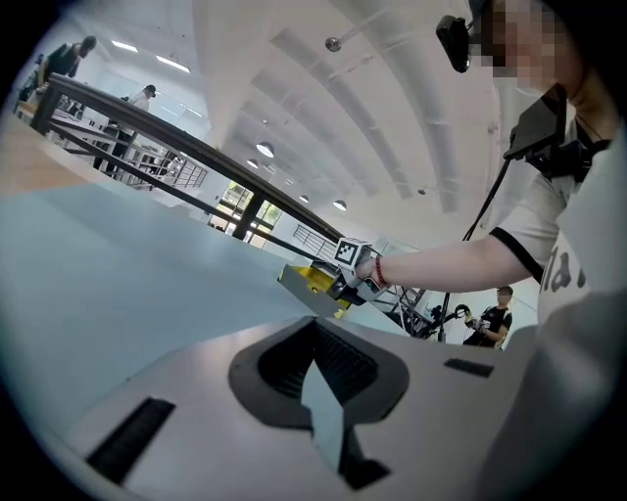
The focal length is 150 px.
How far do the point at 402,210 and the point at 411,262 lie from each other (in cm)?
491.8

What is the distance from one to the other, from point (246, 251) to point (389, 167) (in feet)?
14.07

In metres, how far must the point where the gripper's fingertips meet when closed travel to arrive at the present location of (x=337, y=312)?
0.24

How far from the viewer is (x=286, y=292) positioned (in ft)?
1.21

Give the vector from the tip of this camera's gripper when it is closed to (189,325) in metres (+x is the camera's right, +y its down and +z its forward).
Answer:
(-0.157, 0.040, 0.027)

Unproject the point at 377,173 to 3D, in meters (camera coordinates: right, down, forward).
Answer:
(1.886, -2.185, 3.859)

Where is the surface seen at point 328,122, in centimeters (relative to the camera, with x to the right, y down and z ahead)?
(37.9, -305.1, 294.7)

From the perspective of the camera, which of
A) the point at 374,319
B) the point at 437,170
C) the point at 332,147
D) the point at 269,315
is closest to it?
the point at 269,315

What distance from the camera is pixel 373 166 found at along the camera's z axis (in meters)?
3.70

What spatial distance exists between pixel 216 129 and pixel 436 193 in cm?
631.3

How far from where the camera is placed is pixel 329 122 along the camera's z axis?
9.639ft

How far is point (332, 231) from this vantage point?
92.1cm

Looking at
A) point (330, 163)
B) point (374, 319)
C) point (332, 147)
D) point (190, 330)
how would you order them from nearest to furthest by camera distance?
point (190, 330) < point (374, 319) < point (332, 147) < point (330, 163)

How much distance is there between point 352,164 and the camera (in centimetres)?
404.2

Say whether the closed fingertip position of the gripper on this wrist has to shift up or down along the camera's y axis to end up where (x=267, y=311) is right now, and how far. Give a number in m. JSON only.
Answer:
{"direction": "down", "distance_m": 0.065}

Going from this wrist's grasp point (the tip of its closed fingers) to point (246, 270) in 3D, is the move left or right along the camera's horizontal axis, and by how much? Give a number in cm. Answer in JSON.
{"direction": "left", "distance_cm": 17.7}

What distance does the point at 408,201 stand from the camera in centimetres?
415.4

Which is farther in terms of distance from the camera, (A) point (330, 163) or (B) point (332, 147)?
(A) point (330, 163)

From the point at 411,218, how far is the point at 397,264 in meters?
4.76

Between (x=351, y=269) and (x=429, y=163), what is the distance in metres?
3.76

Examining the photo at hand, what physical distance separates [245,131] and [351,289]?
5555 millimetres

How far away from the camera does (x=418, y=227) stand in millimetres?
3810

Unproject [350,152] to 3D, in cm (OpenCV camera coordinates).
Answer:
(102.5, -265.8, 360.2)

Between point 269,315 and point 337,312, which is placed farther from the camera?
point 337,312

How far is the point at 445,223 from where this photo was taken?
330.0cm

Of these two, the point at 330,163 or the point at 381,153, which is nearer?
the point at 381,153

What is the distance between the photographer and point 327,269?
1.998ft
